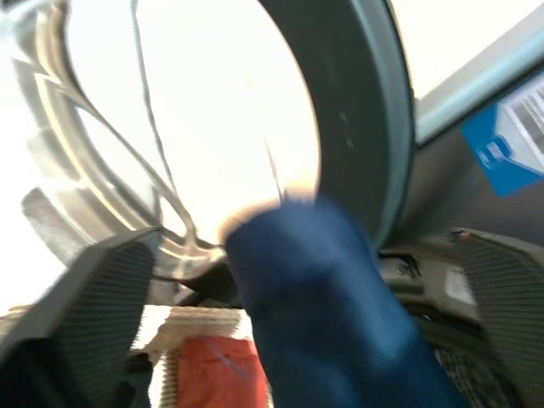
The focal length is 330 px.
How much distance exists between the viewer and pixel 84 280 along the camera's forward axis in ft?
0.235

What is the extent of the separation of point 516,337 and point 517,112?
7.73 inches

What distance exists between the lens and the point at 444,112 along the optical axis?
241 millimetres

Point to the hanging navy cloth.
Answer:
(323, 314)

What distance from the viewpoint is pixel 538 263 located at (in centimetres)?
7.1

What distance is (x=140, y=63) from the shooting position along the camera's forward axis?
24.2 cm

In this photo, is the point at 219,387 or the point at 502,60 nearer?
the point at 502,60

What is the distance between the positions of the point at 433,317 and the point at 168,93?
0.272 m

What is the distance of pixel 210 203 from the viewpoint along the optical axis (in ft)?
0.931

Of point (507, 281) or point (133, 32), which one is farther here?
point (133, 32)

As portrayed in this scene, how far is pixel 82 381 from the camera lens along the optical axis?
66 millimetres

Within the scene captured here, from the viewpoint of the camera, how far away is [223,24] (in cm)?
20.5

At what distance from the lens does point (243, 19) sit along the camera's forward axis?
0.200 m

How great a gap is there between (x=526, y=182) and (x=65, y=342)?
25.4 cm

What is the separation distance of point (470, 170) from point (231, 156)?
0.174m

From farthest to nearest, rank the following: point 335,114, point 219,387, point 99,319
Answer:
point 219,387
point 335,114
point 99,319

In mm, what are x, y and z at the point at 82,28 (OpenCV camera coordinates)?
(-143, -138, 251)

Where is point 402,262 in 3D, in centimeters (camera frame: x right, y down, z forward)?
(11.5, 4.7, 28.7)
